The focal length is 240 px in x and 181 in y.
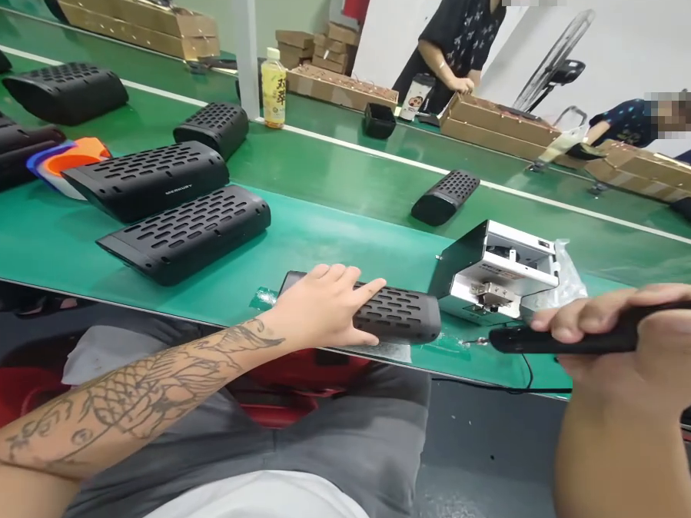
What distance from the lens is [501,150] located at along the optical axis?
42.36 inches

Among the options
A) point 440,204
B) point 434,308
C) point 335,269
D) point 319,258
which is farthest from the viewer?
point 440,204

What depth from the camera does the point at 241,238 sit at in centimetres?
41.9

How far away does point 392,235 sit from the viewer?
21.51 inches

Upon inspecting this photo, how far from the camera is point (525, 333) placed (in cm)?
21.7

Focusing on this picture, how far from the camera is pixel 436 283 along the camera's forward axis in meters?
0.48

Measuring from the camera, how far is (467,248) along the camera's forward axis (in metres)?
0.55

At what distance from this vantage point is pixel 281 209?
510 mm

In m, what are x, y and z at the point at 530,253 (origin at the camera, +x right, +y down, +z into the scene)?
(0.321, -0.011, 0.417)

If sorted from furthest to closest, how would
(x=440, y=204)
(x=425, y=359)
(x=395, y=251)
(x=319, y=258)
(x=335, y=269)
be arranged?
(x=440, y=204), (x=395, y=251), (x=319, y=258), (x=425, y=359), (x=335, y=269)

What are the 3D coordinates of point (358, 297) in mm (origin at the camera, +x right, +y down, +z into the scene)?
(16, 62, 285)

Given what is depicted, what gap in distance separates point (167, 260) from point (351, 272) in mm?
239

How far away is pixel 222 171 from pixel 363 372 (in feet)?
2.12

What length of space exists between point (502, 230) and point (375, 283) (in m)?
0.26

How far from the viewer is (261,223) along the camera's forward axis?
435mm

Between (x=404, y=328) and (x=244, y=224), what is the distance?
319mm

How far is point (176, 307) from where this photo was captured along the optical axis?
0.35m

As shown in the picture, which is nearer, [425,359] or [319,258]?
[425,359]

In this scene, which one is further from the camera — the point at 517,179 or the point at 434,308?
the point at 517,179

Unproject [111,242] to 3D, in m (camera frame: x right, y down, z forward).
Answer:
(-0.290, -0.026, 0.292)

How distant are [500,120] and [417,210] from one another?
800mm

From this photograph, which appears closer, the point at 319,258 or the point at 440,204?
the point at 319,258

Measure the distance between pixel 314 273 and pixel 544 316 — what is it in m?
0.23
